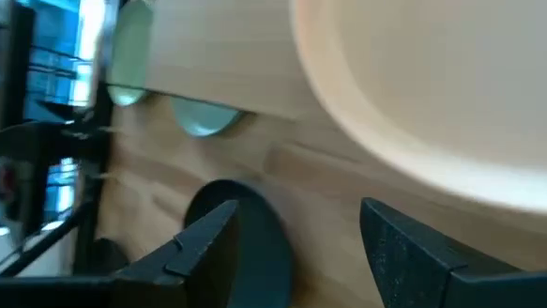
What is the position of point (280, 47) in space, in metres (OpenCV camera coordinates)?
(0.004, -0.064, 0.184)

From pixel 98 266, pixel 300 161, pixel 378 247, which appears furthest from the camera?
pixel 98 266

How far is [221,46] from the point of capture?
21.9 centimetres

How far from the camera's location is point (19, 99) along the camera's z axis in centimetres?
85.0

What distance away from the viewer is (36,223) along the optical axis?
94.0cm

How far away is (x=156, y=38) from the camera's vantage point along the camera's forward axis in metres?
0.280

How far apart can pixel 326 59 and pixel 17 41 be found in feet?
3.289

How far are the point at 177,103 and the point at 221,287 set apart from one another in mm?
457

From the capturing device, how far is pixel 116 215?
0.647 metres

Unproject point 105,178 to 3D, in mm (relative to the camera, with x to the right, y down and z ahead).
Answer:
(-386, 57, 692)

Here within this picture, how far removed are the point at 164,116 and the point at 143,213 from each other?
0.191m

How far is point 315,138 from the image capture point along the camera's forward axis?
1.113 ft

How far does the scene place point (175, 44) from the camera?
25.8 cm

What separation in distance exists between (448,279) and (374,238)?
0.105 feet

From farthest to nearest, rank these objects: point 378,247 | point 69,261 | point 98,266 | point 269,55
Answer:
point 69,261 > point 98,266 > point 269,55 > point 378,247

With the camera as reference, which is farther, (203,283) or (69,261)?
(69,261)

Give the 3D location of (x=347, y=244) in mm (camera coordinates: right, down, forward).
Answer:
(75, 92, 308)

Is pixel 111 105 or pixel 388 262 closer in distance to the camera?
pixel 388 262

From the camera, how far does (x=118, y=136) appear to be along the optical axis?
65.7cm

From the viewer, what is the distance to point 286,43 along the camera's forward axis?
18.1cm

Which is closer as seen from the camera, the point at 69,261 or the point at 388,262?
the point at 388,262

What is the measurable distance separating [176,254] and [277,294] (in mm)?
318

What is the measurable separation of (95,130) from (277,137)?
49.7 centimetres
